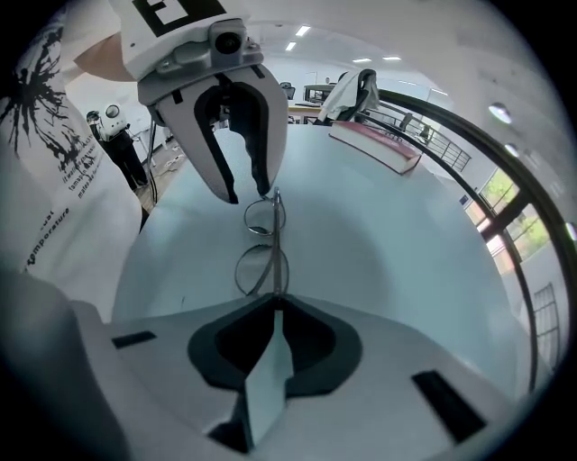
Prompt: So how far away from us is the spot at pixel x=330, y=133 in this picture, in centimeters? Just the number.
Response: 39.8

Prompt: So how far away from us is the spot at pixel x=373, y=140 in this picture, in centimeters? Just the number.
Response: 29.8

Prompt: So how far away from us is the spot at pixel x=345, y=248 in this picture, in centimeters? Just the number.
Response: 15.2

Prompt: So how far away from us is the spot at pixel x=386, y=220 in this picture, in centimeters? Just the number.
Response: 18.1

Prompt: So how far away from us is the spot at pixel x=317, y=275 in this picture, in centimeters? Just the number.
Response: 13.3

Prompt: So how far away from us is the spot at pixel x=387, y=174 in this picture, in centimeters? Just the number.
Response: 26.9

